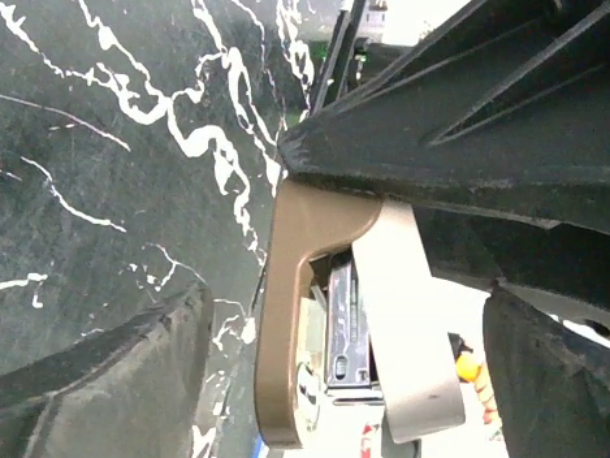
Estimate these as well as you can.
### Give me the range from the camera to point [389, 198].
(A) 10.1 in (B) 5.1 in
B

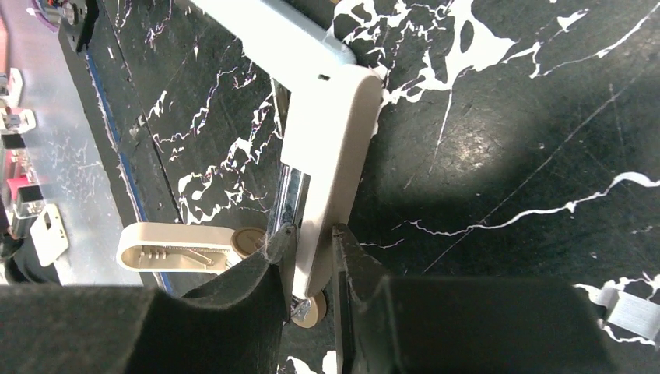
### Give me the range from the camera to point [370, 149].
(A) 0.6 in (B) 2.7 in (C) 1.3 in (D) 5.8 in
D

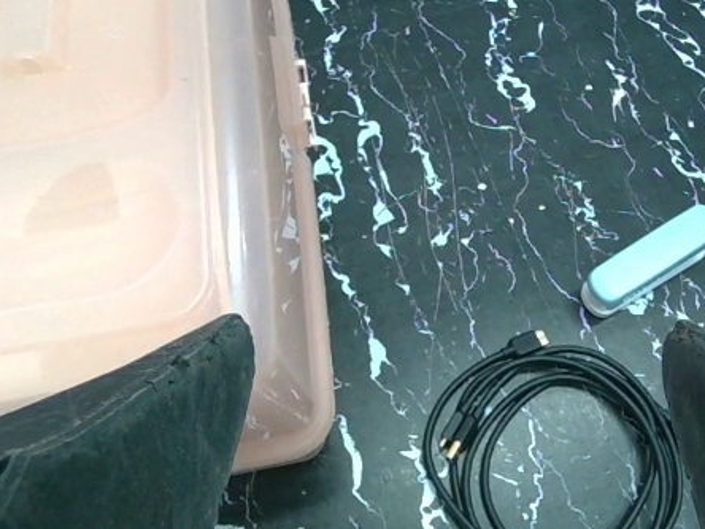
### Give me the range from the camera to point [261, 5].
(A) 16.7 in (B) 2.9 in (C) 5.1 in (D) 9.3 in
A

